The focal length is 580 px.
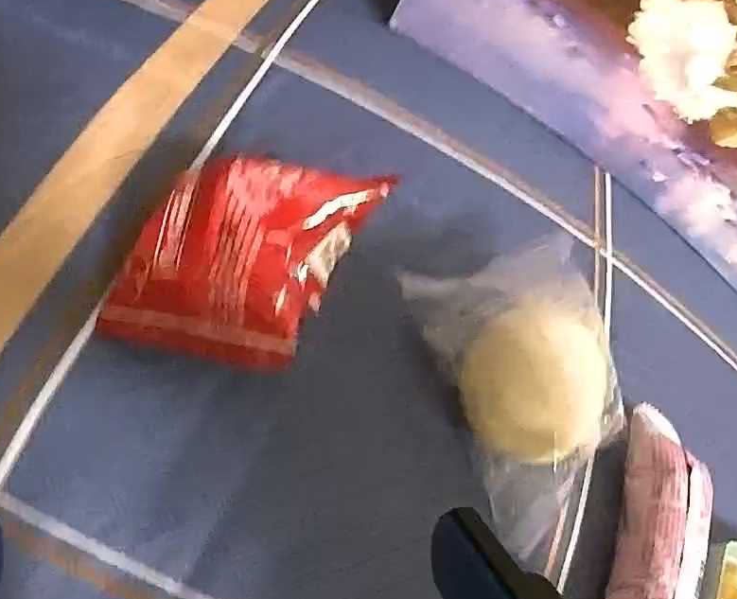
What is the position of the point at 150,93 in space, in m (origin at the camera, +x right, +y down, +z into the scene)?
(-0.085, -0.087, 0.216)

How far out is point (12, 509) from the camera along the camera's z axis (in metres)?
0.13

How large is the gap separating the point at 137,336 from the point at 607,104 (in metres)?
0.29

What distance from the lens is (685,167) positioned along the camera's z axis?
32.0cm

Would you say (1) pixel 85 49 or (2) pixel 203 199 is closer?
(2) pixel 203 199

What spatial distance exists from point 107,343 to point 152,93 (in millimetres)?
113

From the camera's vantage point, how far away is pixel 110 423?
0.15 meters

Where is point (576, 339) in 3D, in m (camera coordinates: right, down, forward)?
(0.074, 0.012, 0.195)

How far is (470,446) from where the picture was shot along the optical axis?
0.21 m

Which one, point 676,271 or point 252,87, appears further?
point 676,271

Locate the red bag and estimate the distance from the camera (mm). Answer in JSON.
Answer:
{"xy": [243, 263], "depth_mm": 144}

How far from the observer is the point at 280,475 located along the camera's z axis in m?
0.17

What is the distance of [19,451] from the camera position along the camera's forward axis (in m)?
0.14

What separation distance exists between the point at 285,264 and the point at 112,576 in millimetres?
99

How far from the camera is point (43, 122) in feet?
0.62

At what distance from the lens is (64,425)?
0.15 m

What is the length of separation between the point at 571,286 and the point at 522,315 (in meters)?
0.03

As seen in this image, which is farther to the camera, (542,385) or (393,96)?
(393,96)

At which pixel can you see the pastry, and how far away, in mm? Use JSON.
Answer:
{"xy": [532, 382], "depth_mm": 188}
